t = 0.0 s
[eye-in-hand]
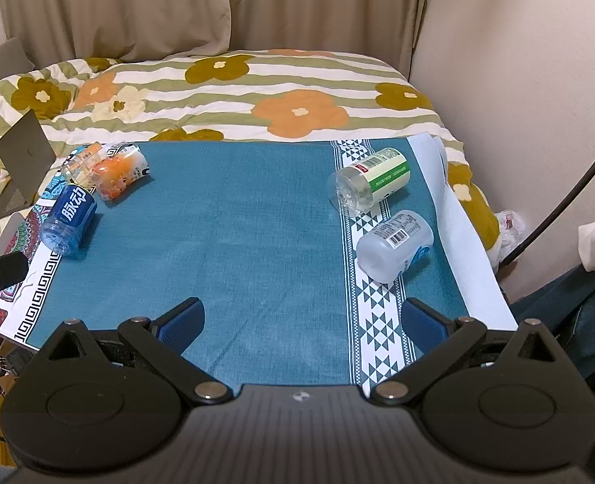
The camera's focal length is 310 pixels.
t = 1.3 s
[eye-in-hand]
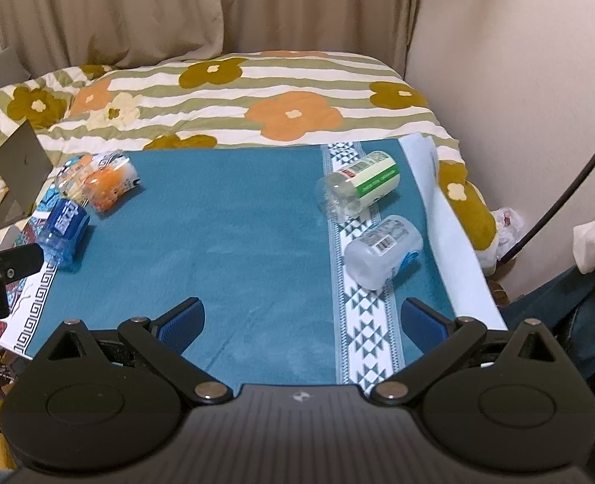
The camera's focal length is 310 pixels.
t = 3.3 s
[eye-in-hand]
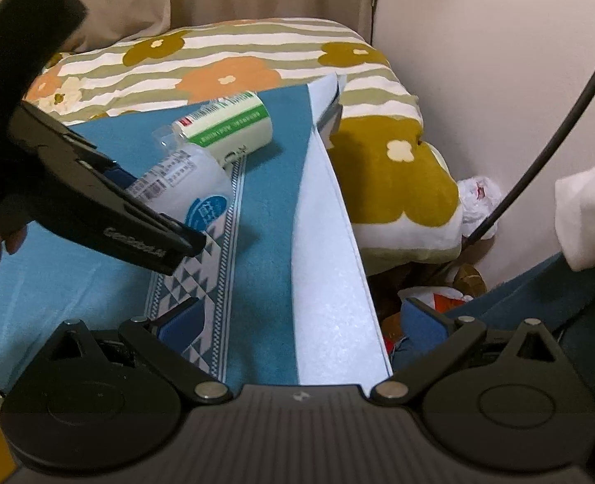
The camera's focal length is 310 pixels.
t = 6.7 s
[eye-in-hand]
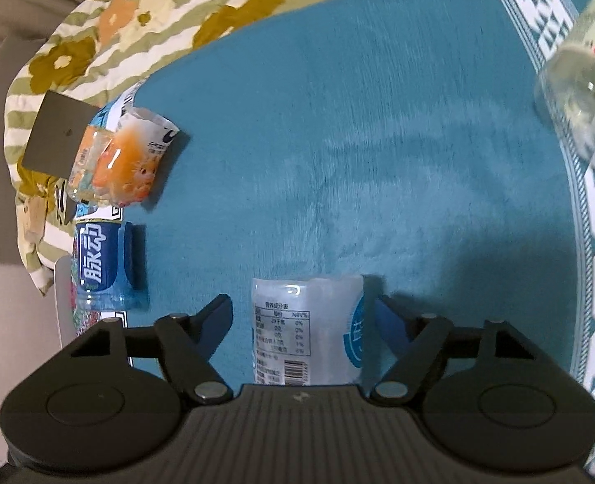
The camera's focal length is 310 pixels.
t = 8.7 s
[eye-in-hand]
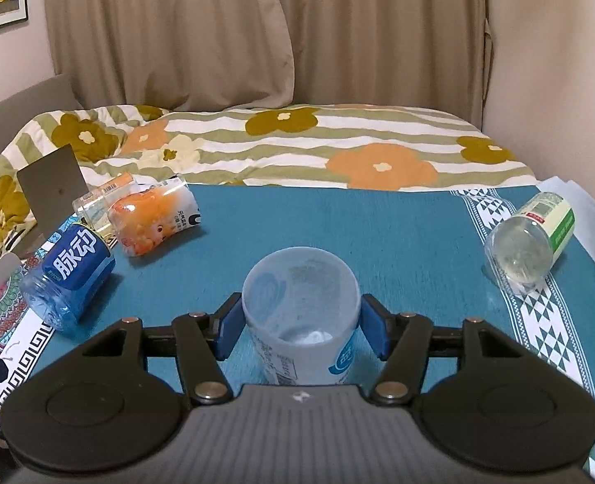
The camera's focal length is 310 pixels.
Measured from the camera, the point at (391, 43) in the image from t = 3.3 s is 96.2 cm away.
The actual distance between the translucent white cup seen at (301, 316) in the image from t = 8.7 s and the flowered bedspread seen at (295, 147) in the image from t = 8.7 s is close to 77.0 cm.
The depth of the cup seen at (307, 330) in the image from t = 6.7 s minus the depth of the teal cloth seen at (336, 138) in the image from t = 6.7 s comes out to -5.8 cm.
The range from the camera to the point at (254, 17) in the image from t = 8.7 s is 99.2 cm.
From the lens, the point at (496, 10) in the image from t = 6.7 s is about 13.7 cm away.
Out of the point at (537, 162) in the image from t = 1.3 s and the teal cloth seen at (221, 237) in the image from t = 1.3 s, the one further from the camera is the point at (537, 162) in the image from t = 1.3 s.
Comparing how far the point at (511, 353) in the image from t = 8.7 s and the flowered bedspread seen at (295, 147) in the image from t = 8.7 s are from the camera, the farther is the flowered bedspread seen at (295, 147) in the image from t = 8.7 s.
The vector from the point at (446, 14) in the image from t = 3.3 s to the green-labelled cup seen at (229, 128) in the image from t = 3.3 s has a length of 76.8 cm.
